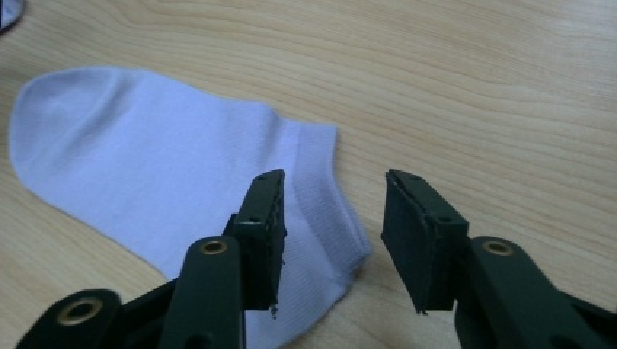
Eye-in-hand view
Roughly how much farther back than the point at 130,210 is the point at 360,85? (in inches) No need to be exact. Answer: ~1 inch
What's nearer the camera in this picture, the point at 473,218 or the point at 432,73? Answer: the point at 473,218
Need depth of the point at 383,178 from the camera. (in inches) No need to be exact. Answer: ~5 inches
